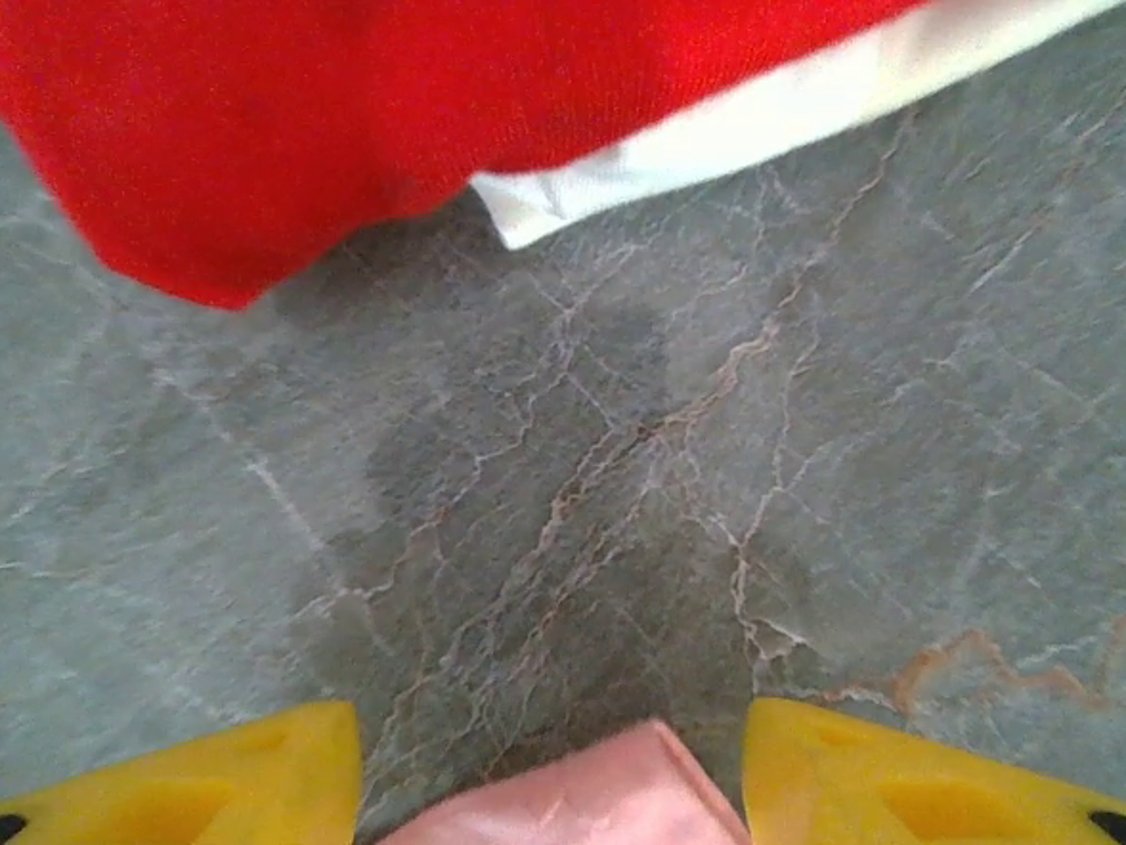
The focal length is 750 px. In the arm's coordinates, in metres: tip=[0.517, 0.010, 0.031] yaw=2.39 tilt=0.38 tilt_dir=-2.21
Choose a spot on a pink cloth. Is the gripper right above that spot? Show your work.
Pink cloth: pixel (618, 830)
Going straight down, the gripper lands at: (552, 702)
Offset right in the image ~ 0.009 m
Offset up in the image ~ -0.019 m
Image right, in the arm's axes = (cos(yaw), sin(yaw)) = (cos(2.39), sin(2.39)) = (-0.731, 0.683)
Image up, in the arm's axes = (-sin(yaw), cos(yaw)) = (-0.683, -0.731)
Move = offset right * image right + offset up * image up = 0.009 * (-0.731, 0.683) + (-0.019) * (-0.683, -0.731) = (0.006, 0.020) m
New position = tip + move = (0.517, 0.010) + (0.006, 0.020) = (0.523, 0.030) m
Length of the move = sqrt(0.006**2 + 0.020**2) = 0.021 m
Lined up (within 0.02 m)? 0.021 >= 0.02, so no
